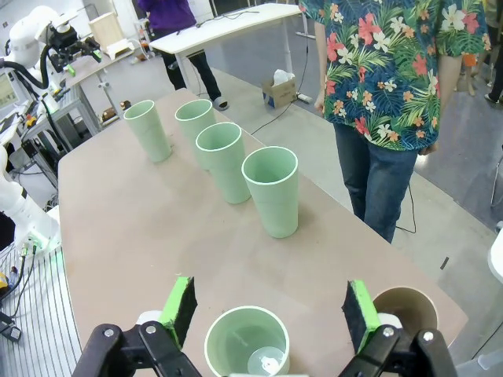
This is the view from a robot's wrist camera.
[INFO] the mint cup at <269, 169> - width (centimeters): 7.3
